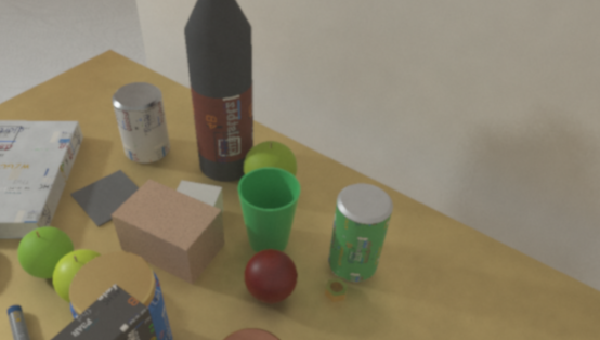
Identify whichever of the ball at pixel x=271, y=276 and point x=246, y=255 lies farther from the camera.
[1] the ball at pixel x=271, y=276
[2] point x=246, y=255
2

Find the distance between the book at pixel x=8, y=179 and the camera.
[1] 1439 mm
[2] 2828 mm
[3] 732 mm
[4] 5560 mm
3

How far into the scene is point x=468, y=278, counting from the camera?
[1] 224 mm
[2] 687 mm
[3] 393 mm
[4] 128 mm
2

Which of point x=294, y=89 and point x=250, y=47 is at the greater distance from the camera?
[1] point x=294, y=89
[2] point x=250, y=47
1

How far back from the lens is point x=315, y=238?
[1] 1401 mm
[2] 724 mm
2

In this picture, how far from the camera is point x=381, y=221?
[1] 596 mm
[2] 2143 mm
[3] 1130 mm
1

